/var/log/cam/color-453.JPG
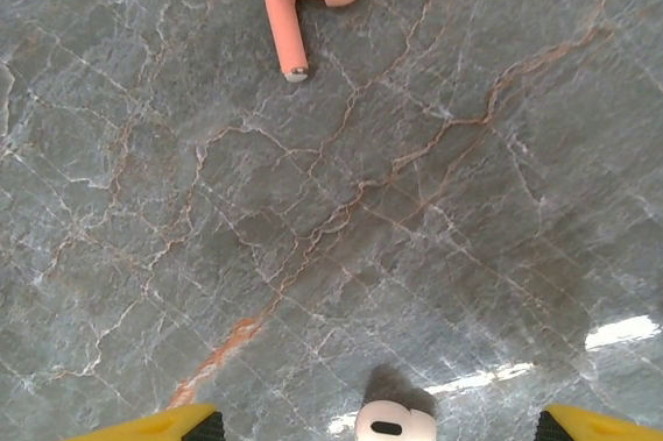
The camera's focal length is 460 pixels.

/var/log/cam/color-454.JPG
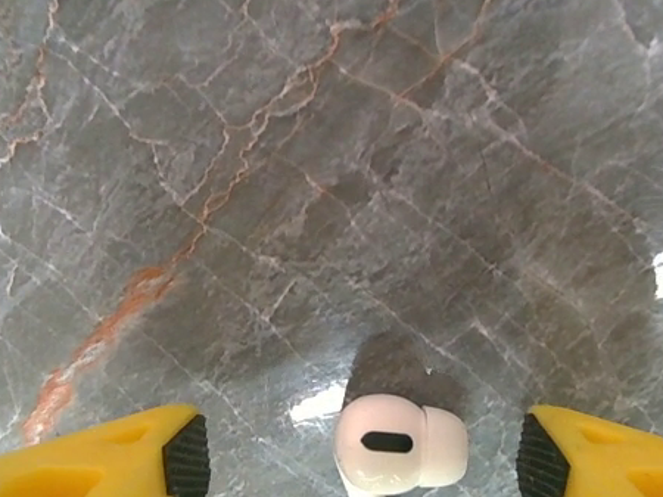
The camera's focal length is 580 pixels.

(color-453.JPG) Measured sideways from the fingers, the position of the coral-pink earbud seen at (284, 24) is 2.1 centimeters to the left.
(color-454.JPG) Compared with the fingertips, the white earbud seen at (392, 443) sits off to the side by 0.4 centimeters to the right.
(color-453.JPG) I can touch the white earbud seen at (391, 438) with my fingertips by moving 0.3 centimeters to the right, 2.1 centimeters down and 1.5 centimeters forward.
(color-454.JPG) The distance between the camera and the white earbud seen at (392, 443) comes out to 8.8 centimeters.
